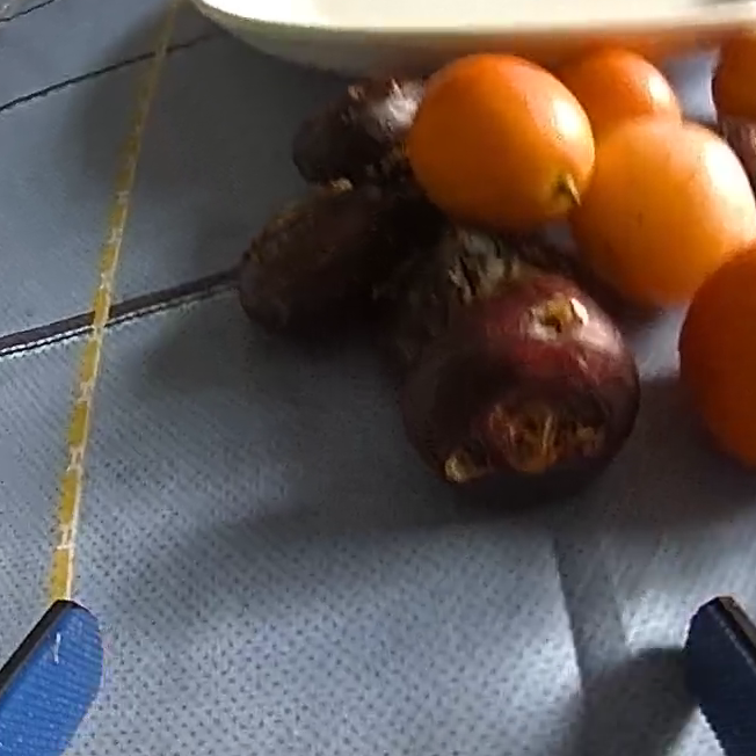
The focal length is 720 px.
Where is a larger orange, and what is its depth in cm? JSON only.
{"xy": [502, 146], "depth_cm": 12.4}
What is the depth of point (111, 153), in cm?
23.7
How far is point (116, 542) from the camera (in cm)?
14.4
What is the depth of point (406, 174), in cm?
16.4
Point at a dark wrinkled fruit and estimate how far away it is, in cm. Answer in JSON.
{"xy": [521, 402], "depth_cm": 11.3}
